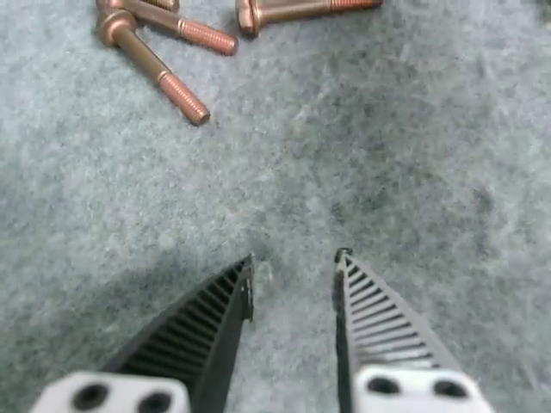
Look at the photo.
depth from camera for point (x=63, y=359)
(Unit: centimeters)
15.9 cm
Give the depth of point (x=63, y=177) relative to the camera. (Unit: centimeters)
18.2 cm
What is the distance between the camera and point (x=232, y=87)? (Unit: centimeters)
19.0 cm
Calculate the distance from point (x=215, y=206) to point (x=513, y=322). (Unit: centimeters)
12.9 cm
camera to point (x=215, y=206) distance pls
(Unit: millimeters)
173 mm
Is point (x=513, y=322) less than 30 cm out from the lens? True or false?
true
